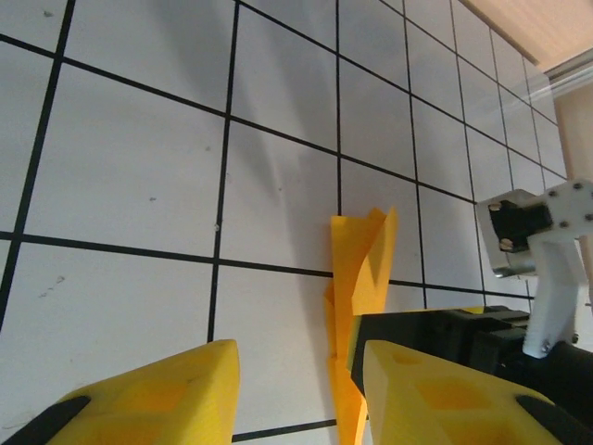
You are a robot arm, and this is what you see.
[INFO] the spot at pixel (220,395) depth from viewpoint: 7.4 centimeters
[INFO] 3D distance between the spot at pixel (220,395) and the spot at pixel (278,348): 16.8 centimeters
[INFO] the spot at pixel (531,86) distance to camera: 59.1 centimeters
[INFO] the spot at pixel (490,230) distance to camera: 17.8 centimeters
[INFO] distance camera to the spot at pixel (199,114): 23.8 centimeters
